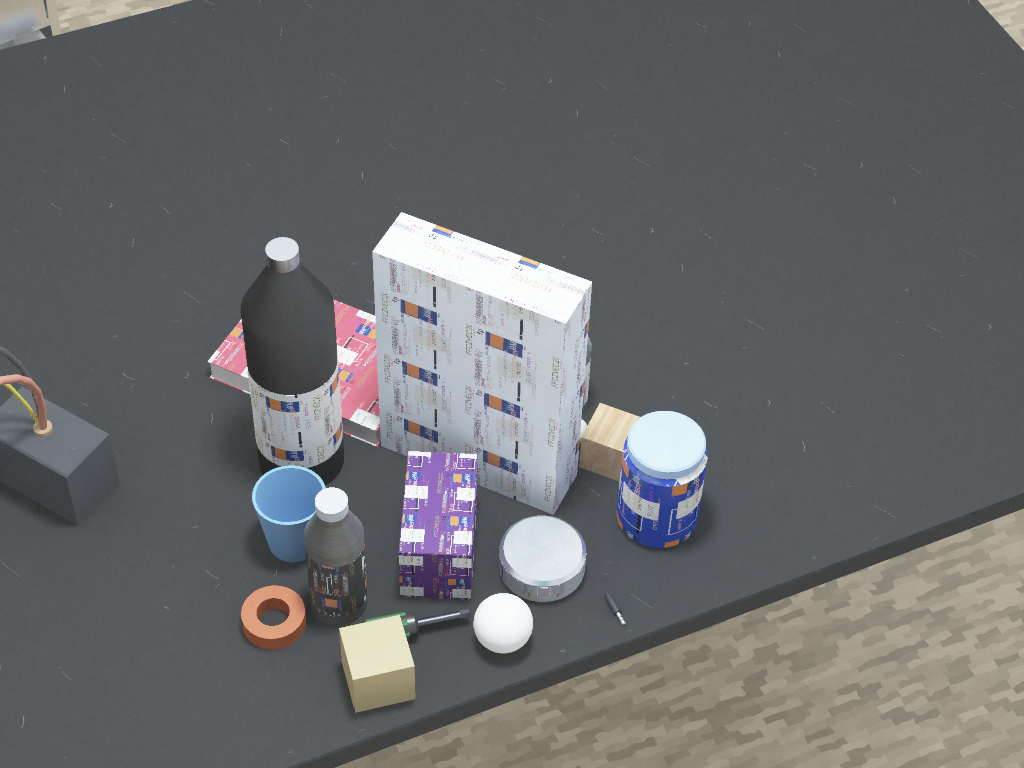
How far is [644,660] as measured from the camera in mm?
2897

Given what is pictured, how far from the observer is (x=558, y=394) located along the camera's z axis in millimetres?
1889

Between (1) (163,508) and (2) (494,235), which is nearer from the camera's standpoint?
(1) (163,508)

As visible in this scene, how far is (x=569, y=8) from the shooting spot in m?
2.54

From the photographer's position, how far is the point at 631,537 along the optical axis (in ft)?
6.59

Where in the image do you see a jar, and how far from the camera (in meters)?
(661, 479), 1.925 meters

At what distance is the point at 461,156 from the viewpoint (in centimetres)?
236.7

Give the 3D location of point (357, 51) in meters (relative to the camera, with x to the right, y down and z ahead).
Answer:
(-0.191, -0.410, 2.482)

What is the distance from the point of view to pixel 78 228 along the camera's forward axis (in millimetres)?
2277

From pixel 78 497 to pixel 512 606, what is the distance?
1.472 ft

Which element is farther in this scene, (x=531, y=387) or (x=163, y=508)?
(x=163, y=508)

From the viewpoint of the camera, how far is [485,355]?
1.90 meters

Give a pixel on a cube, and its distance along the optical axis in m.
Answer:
(605, 441), 2.033 m

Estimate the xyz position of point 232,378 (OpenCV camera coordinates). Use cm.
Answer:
(-29.5, -0.6, 212.3)

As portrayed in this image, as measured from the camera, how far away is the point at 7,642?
1922mm

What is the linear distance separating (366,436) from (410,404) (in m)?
0.10

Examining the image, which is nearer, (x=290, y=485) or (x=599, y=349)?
(x=290, y=485)

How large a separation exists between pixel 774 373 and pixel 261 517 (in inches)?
23.13

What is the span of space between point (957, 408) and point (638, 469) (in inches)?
16.14
